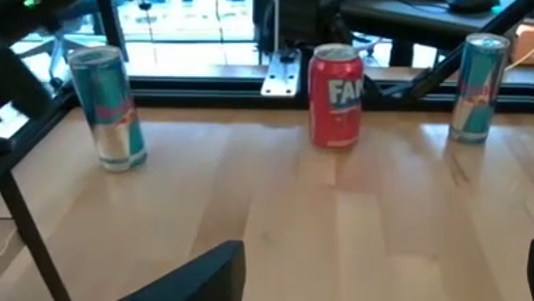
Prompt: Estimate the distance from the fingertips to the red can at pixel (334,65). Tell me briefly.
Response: Around 43.2 cm to the red can at pixel (334,65).

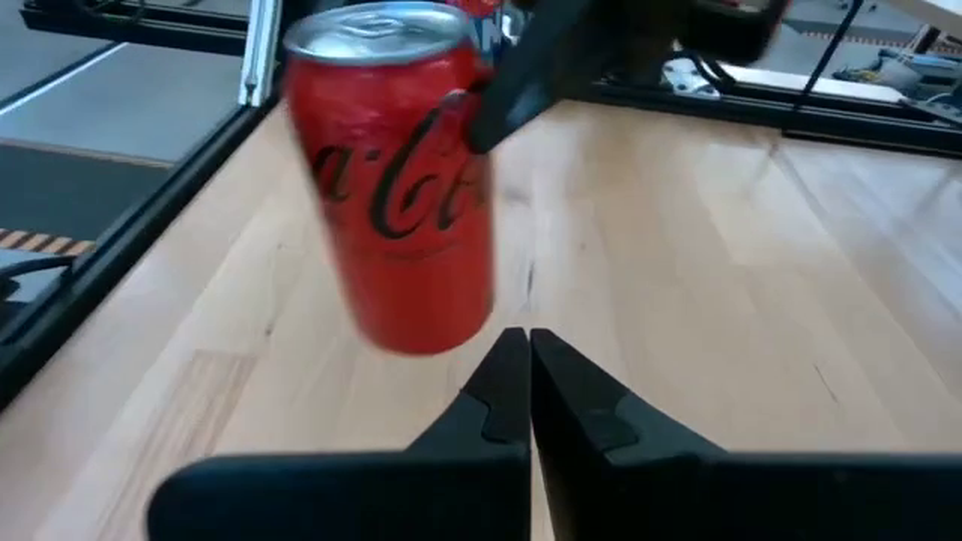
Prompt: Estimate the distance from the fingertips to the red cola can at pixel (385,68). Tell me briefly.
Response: Around 7.8 cm to the red cola can at pixel (385,68).

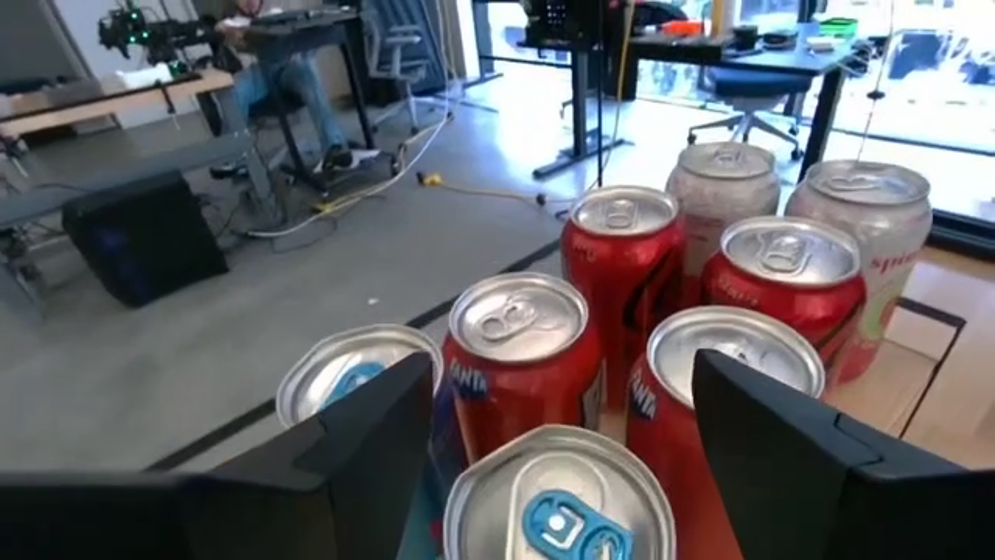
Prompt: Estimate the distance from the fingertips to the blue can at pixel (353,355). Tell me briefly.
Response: Around 9.4 cm to the blue can at pixel (353,355).

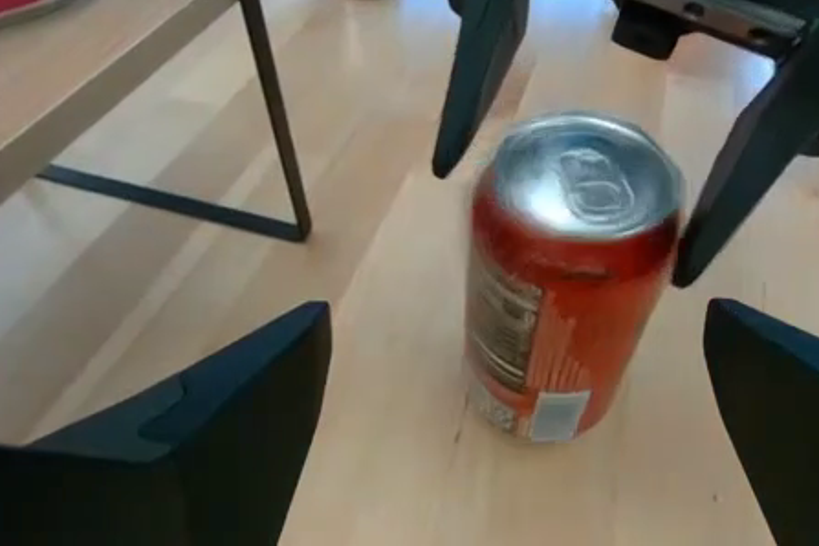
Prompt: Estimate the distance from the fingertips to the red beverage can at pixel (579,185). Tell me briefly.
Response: Around 6.3 cm to the red beverage can at pixel (579,185).

